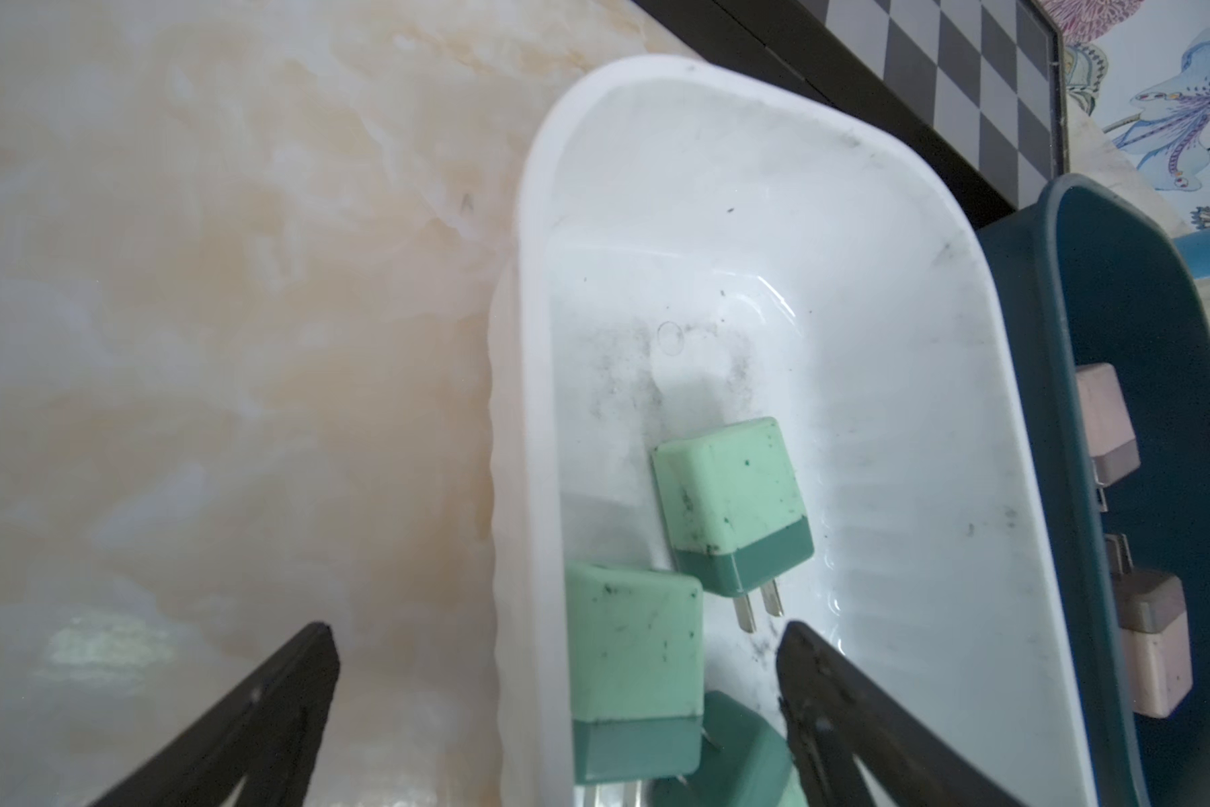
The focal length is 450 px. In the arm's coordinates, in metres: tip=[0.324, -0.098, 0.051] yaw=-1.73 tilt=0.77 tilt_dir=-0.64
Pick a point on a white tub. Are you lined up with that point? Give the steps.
White tub: at (750, 270)
Where the gripper would land, going straight down: (504, 606)
Offset right in the image ~ 0.099 m
Offset up in the image ~ 0.113 m
Image right, in the arm's axes = (cos(yaw), sin(yaw)) = (cos(-1.73), sin(-1.73)) = (-0.159, -0.987)
Image up, in the arm's axes = (-sin(yaw), cos(yaw)) = (0.987, -0.159)
Move = offset right * image right + offset up * image up = 0.099 * (-0.159, -0.987) + 0.113 * (0.987, -0.159) = (0.096, -0.116) m
Goal = tip + move = (0.324, -0.098) + (0.096, -0.116) = (0.420, -0.214) m
Distance to move = sqrt(0.096**2 + (-0.116)**2) = 0.151 m
Lined up (within 0.02 m)? 0.151 >= 0.02, so no
